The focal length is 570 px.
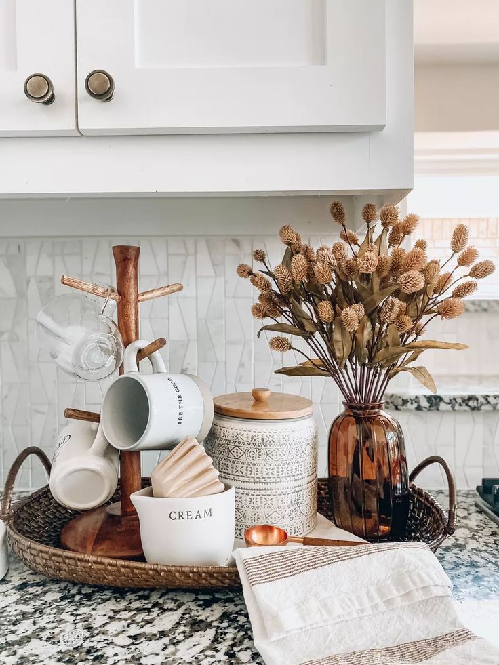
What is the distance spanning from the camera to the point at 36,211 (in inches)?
46.3

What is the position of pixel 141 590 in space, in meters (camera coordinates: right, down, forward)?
(-0.15, 0.35, 0.77)

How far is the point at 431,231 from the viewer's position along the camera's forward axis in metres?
1.43

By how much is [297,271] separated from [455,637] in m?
0.48

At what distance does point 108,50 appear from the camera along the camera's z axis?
0.78 meters

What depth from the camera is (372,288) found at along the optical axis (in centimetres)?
83

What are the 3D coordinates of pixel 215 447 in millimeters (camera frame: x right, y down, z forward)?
(-52, 179, 892)

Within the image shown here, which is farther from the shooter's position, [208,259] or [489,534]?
[208,259]

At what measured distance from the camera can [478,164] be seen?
4.57ft

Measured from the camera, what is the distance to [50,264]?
1.20 m

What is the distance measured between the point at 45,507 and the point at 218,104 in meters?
0.71

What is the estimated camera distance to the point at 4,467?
3.99 ft

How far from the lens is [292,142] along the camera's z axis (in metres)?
0.81

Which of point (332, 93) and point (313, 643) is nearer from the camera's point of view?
point (313, 643)

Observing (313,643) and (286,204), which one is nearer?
(313,643)

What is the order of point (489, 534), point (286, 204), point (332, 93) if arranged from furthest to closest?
point (286, 204) > point (489, 534) > point (332, 93)

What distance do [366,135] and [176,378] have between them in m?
0.45

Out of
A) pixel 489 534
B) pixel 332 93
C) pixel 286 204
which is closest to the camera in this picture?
pixel 332 93

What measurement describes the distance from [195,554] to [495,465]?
0.77 metres

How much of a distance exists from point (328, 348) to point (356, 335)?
0.05 metres

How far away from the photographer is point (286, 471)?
858 mm

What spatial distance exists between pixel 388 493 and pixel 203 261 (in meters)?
0.59

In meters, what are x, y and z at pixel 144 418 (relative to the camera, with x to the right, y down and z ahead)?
(-0.17, 0.14, 0.91)
